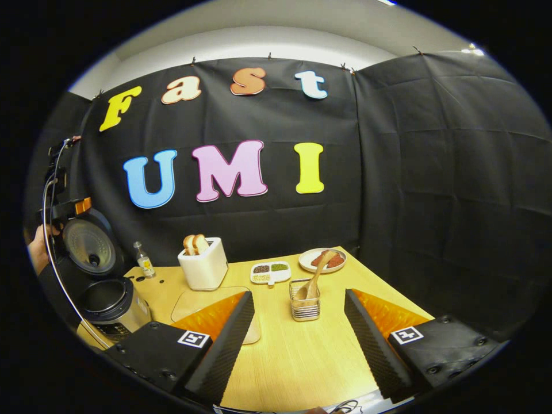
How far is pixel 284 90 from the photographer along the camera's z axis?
0.874 metres

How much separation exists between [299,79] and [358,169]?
770 millimetres

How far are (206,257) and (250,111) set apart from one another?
2.669 ft

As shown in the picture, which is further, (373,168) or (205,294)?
(373,168)

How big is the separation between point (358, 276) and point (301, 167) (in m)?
0.666

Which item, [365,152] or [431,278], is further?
[365,152]

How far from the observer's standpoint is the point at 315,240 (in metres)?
1.017

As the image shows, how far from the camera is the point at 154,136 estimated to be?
0.727 meters

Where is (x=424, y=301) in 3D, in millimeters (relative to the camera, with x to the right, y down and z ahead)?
(846, 632, 661)

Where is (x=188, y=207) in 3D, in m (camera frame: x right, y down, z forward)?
(-0.433, -0.001, 0.830)

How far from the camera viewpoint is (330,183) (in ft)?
3.288

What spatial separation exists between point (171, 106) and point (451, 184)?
4.906 ft

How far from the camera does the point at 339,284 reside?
55.0cm

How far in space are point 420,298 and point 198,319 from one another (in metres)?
1.191

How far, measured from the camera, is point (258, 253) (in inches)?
37.07

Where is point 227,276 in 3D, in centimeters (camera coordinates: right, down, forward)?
(-20.6, 32.1, 68.7)

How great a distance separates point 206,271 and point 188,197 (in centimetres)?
43.8

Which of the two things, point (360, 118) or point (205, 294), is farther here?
point (360, 118)

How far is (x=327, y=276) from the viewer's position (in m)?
0.609

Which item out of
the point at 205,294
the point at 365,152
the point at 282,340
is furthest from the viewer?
the point at 365,152

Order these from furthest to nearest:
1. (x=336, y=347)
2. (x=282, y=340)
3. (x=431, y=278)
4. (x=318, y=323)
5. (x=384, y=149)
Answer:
1. (x=384, y=149)
2. (x=431, y=278)
3. (x=318, y=323)
4. (x=282, y=340)
5. (x=336, y=347)

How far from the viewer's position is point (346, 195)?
1038mm

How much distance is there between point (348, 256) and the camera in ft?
2.420
